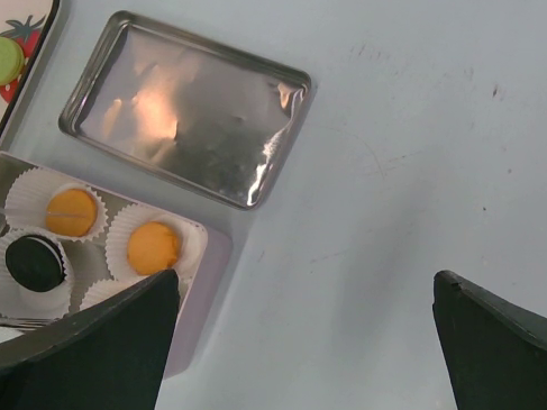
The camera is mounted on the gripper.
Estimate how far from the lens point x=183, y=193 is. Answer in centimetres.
~35.7 cm

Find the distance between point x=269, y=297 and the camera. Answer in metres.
~0.323 m

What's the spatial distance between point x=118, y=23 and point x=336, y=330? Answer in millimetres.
~320 mm

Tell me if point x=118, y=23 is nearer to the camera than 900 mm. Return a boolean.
True

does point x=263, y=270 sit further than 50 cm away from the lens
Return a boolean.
False

